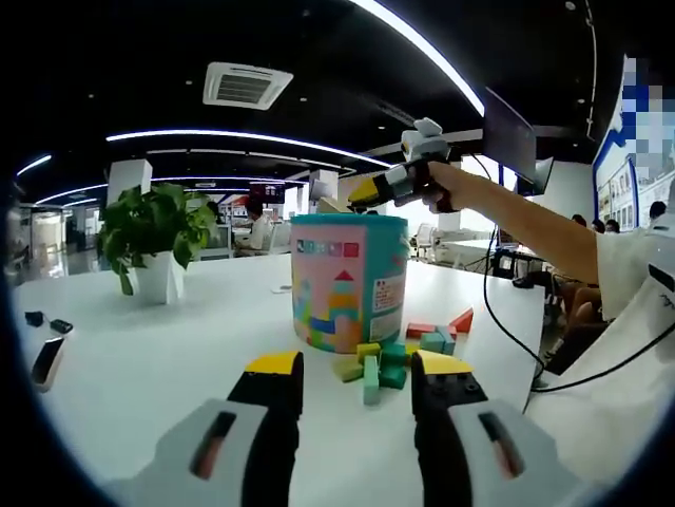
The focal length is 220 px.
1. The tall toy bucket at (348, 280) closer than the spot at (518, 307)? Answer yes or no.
Yes
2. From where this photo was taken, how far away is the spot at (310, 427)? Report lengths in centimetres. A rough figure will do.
17 centimetres
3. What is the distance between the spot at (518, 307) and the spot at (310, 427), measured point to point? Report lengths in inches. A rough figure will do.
22 inches
